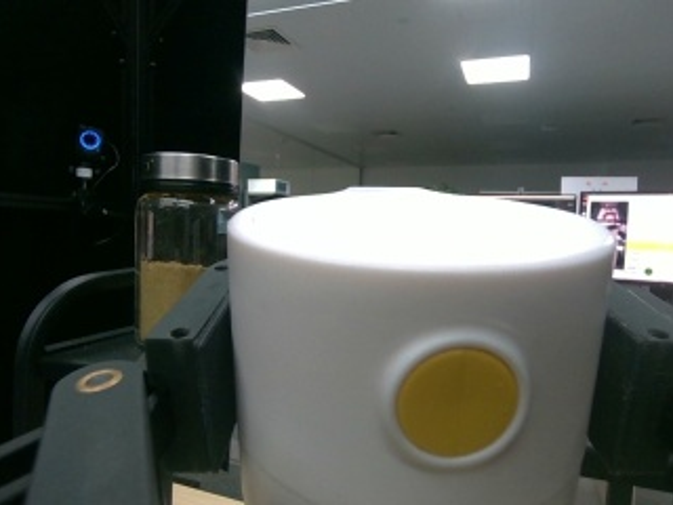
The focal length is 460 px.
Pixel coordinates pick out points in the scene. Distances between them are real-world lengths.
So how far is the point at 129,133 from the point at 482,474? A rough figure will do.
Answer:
1625 millimetres
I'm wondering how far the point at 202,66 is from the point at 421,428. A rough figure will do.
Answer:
1599 millimetres
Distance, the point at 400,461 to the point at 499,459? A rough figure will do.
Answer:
14 millimetres
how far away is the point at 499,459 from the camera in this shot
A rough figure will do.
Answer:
63 millimetres
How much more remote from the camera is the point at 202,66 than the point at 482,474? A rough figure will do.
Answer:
1409 millimetres
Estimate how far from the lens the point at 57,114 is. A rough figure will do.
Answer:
1311 millimetres
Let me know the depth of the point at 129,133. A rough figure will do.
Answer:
1483 millimetres
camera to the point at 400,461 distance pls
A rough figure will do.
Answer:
62 millimetres
